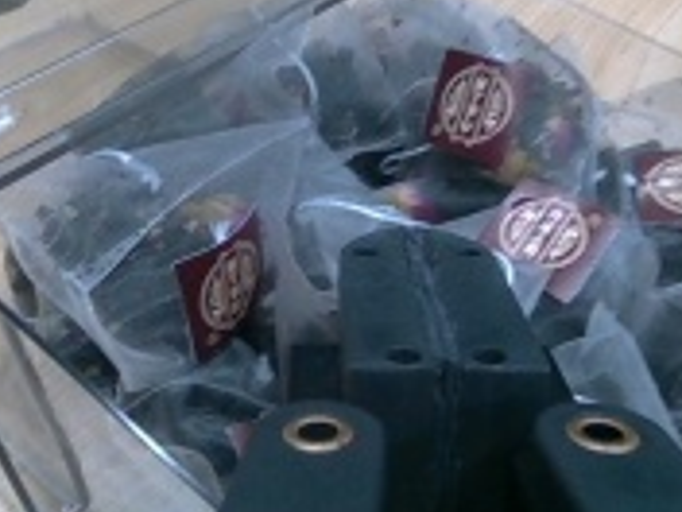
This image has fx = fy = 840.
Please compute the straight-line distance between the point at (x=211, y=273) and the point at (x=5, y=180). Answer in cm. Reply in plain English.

My estimate is 3.8 centimetres.

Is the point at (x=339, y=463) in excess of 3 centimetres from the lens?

yes

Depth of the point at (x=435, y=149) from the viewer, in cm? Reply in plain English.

That's 17.6 centimetres.

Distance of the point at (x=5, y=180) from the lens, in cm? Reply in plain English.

About 13.6 centimetres from the camera.

